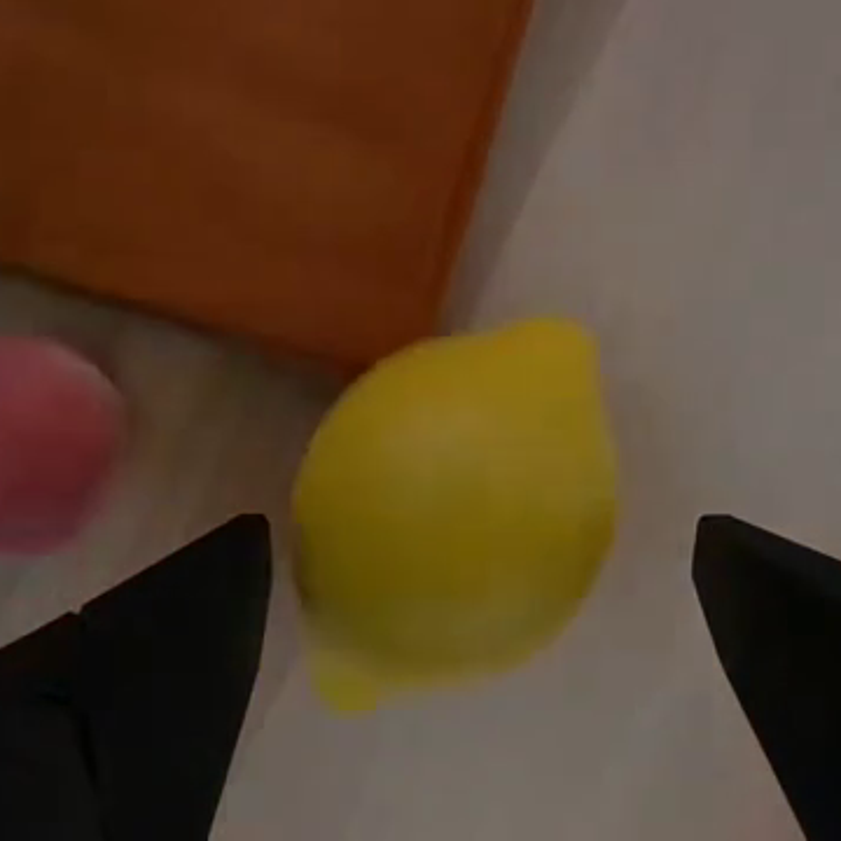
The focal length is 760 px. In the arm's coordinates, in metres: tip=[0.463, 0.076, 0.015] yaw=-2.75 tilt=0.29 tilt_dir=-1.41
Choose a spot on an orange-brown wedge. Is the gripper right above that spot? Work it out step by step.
Orange-brown wedge: at (134, 141)
Going straight down, the gripper lands at: (488, 559)
Offset right in the image ~ -0.049 m
Offset up in the image ~ 0.059 m
Image right, in the arm's axes = (cos(yaw), sin(yaw)) = (cos(-2.75), sin(-2.75)) = (-0.924, -0.382)
Image up, in the arm's axes = (-sin(yaw), cos(yaw)) = (0.382, -0.924)
Move = offset right * image right + offset up * image up = -0.049 * (-0.924, -0.382) + 0.059 * (0.382, -0.924) = (0.068, -0.036) m
Target = tip + move = (0.463, 0.076) + (0.068, -0.036) = (0.531, 0.040) m
Length of the move = sqrt(0.068**2 + (-0.036)**2) = 0.077 m
Lined up (within 0.02 m)? 0.077 >= 0.02, so no
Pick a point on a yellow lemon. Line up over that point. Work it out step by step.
Yellow lemon: at (456, 508)
Going straight down, the gripper lands at: (488, 559)
Offset right in the image ~ -0.007 m
Offset up in the image ~ 0.012 m
Image right, in the arm's axes = (cos(yaw), sin(yaw)) = (cos(-2.75), sin(-2.75)) = (-0.924, -0.382)
Image up, in the arm's axes = (-sin(yaw), cos(yaw)) = (0.382, -0.924)
Move = offset right * image right + offset up * image up = -0.007 * (-0.924, -0.382) + 0.012 * (0.382, -0.924) = (0.011, -0.008) m
Target = tip + move = (0.463, 0.076) + (0.011, -0.008) = (0.474, 0.068) m
Length of the move = sqrt(0.011**2 + (-0.008)**2) = 0.014 m
Lined up before the move (within 0.02 m)? 0.014 < 0.02, so yes
